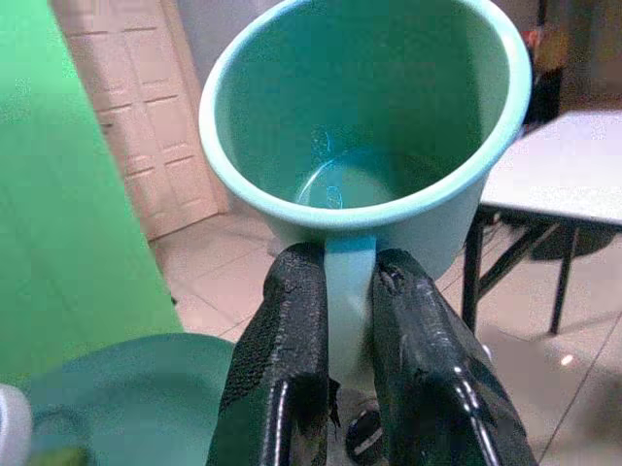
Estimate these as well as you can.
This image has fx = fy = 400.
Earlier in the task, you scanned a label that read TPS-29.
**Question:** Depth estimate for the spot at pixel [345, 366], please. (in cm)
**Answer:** 8.6 cm

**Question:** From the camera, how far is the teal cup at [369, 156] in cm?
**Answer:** 16.4 cm

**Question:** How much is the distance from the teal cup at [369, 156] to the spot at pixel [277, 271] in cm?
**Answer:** 9.7 cm

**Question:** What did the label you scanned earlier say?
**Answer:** TPS-29

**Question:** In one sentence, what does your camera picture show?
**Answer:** It shows a teal cup held by its handle between two black gripper fingers, in a room with a tiled floor, a door and a table.

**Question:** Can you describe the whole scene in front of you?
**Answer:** My black gripper fingers are holding a light teal cup by its handle, with the open top tilted so the inside shows. Below on the left is a round dark green surface, next to a bright green panel. Behind are a pale panelled door, a tiled floor and a white-topped table with dark legs.

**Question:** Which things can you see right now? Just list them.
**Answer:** Teal cup, black gripper fingers, green panel, round green surface, door, white-topped table, tiled floor

